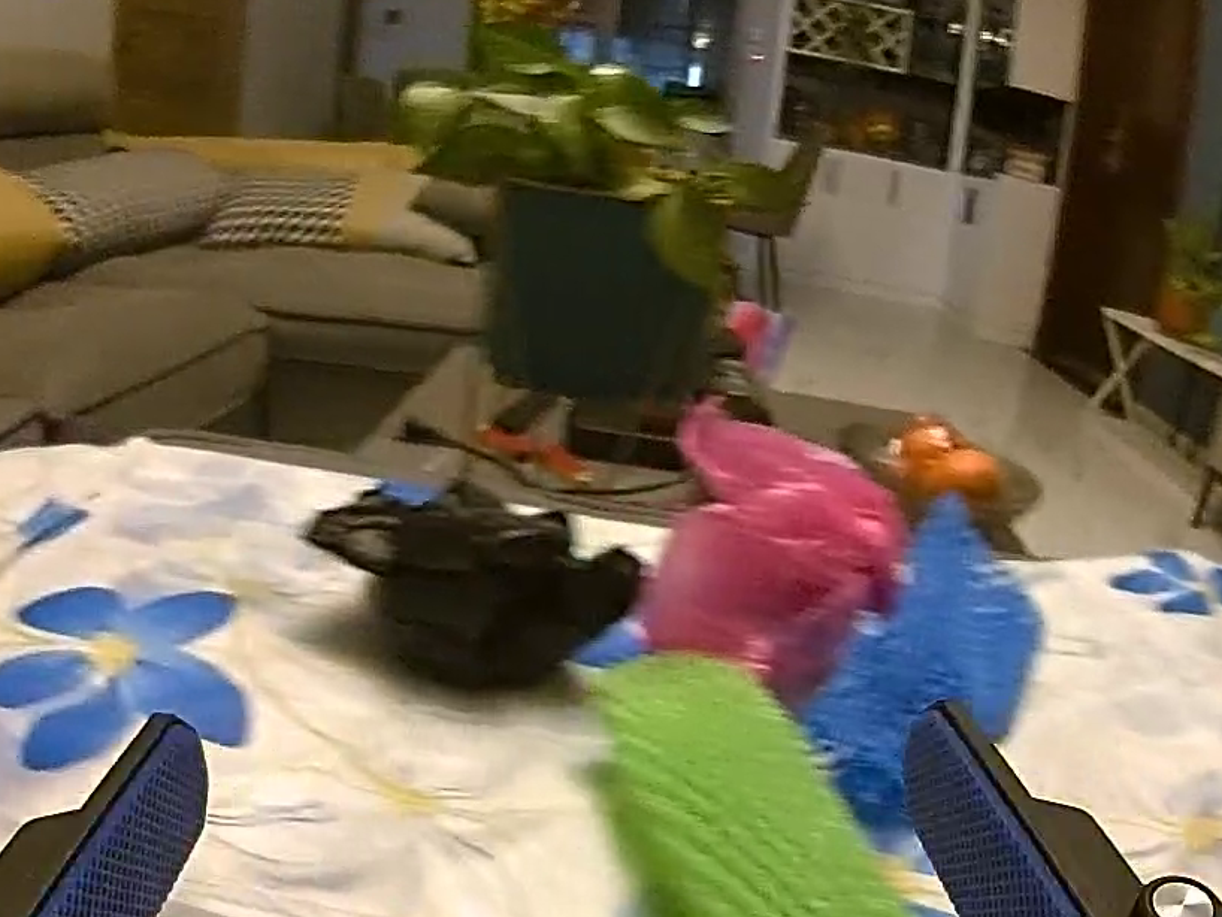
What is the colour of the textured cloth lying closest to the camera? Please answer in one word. Green
I'd like the real length of the black bag at column 478, row 595, please. Give it in centimeters. 10.7
Quick check: the black bag at column 478, row 595 wider than 3 cm? Return a boolean. true
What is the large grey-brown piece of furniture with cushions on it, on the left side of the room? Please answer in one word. Sofa
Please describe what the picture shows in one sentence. Two gripper fingers extend over a surface covered with a white floral cloth, on which lie a crumpled black item, a pink plastic bag and green and blue cloths, with a potted plant, a sofa and white cabinets in a room behind.
